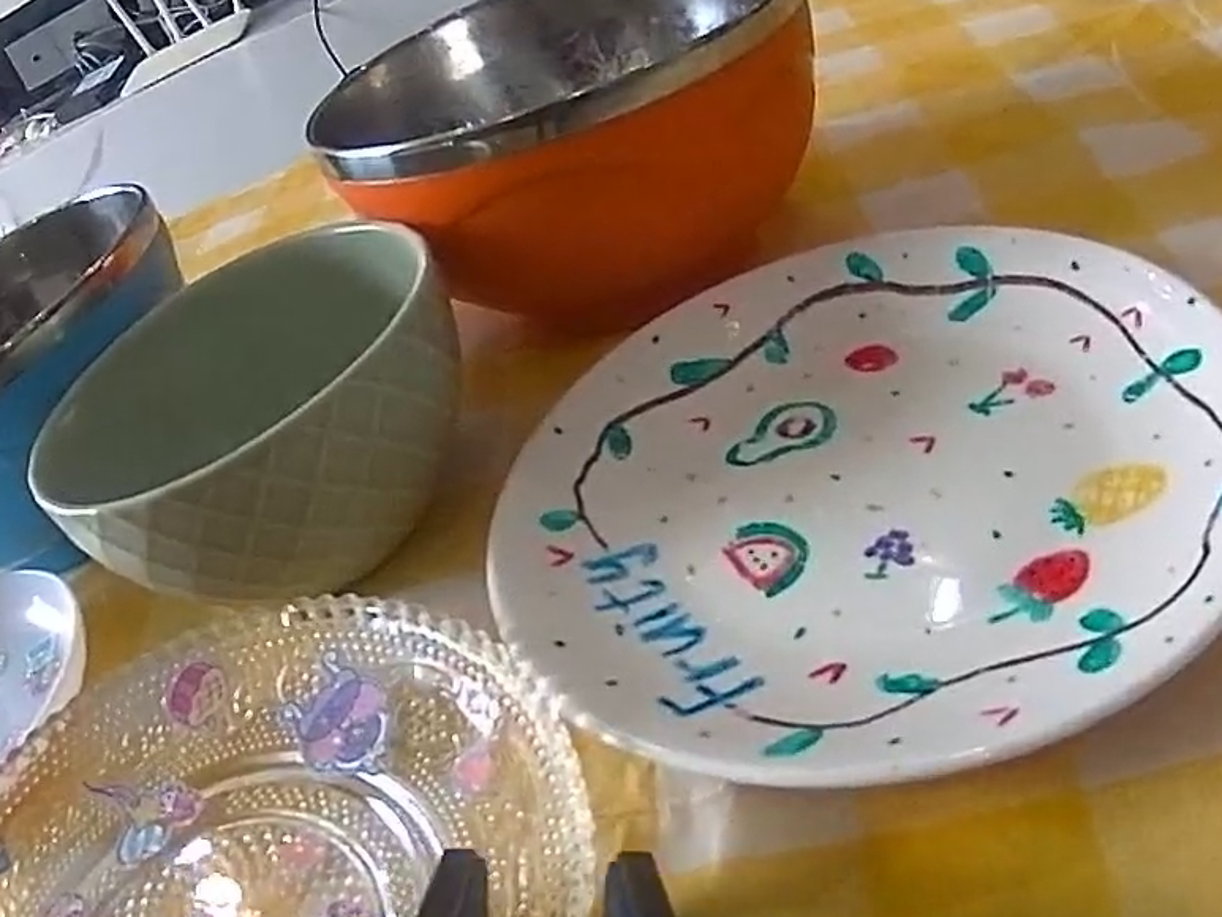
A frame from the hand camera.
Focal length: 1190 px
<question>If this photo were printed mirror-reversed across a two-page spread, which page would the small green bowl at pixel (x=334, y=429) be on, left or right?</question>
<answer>Right</answer>
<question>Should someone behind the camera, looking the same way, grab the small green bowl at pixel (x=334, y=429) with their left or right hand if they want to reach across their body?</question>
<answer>Right</answer>
